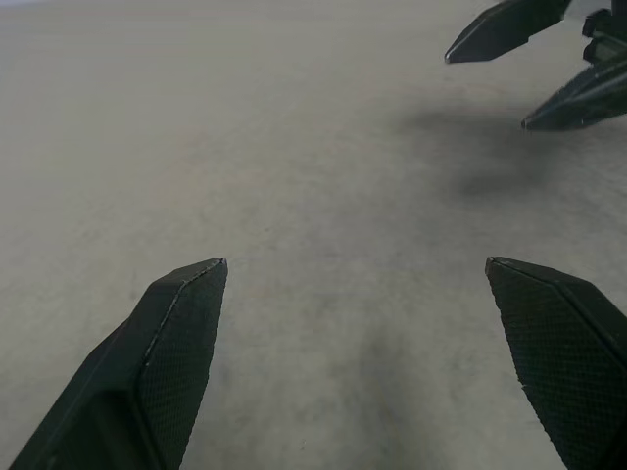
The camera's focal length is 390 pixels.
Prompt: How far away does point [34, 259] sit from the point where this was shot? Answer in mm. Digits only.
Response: 180

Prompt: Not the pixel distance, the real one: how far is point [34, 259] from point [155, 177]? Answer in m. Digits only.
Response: 0.076

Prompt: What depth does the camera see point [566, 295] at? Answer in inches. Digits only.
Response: 2.8

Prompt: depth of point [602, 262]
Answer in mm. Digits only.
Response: 178

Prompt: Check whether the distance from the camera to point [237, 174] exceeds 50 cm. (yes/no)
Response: No

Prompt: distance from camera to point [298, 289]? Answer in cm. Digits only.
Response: 16.9

